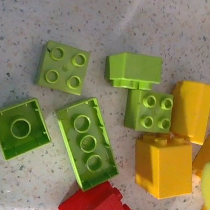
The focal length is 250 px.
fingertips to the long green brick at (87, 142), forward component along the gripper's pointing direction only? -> 76 mm
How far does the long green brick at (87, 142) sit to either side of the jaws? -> Right: 4 mm
